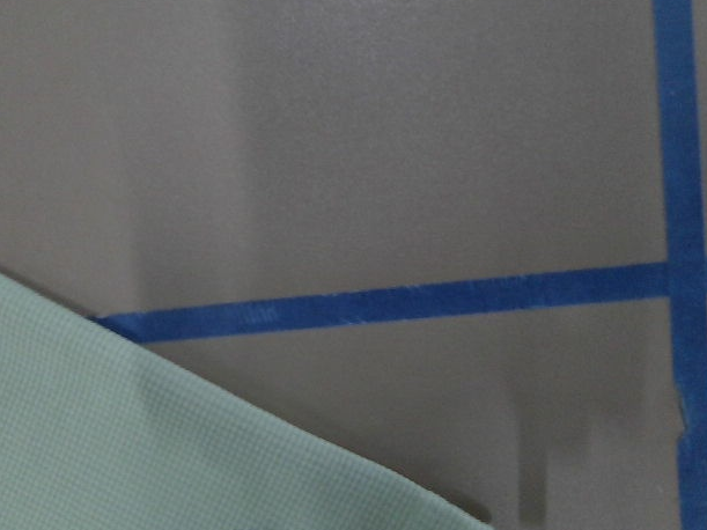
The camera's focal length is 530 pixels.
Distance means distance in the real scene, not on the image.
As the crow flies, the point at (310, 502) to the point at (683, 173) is 0.142 metres.
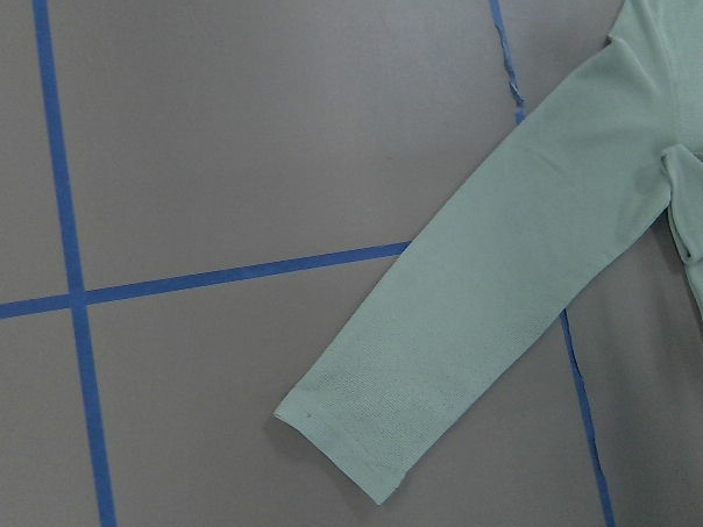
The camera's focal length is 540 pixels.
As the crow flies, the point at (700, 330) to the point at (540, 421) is 0.214 metres.
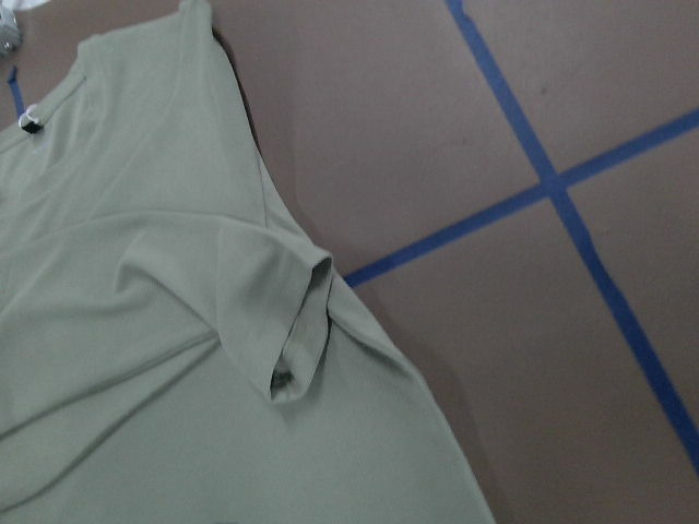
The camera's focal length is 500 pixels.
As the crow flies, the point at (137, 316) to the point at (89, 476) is 0.129 metres.
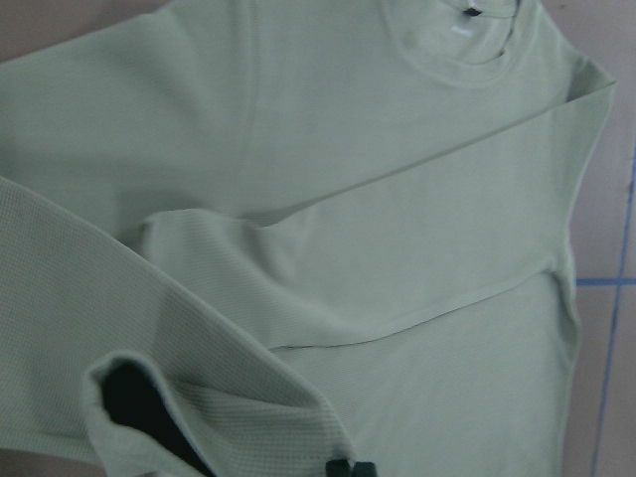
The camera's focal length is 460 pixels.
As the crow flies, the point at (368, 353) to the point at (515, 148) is 0.275 metres.
